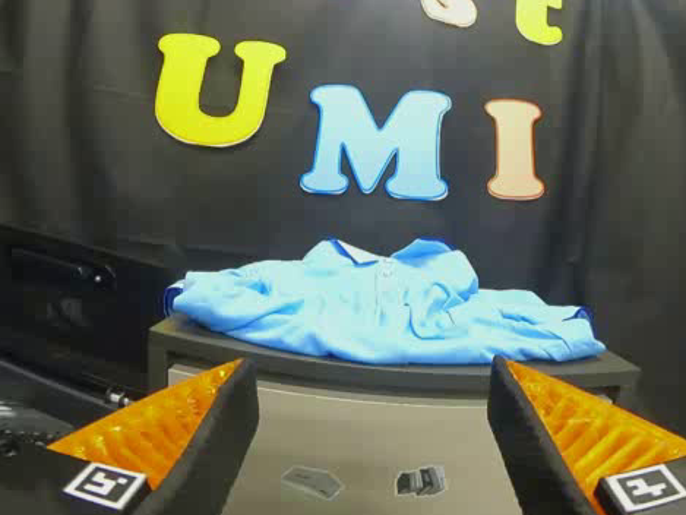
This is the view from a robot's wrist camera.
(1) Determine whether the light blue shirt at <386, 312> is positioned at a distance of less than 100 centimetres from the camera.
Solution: yes
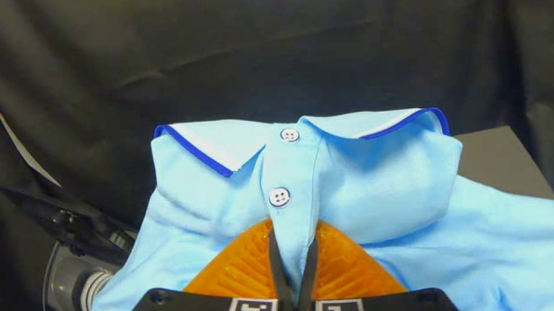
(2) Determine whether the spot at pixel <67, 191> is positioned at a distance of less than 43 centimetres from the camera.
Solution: no
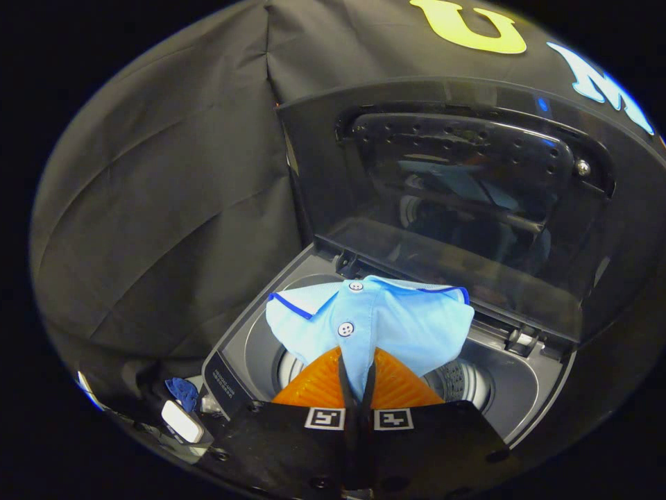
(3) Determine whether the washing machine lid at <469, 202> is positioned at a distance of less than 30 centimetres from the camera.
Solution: yes
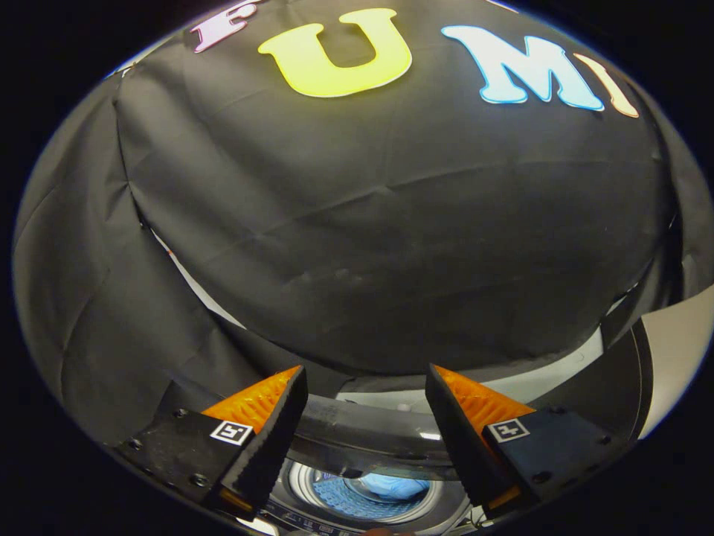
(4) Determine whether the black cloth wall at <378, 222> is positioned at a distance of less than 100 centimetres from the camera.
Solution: yes
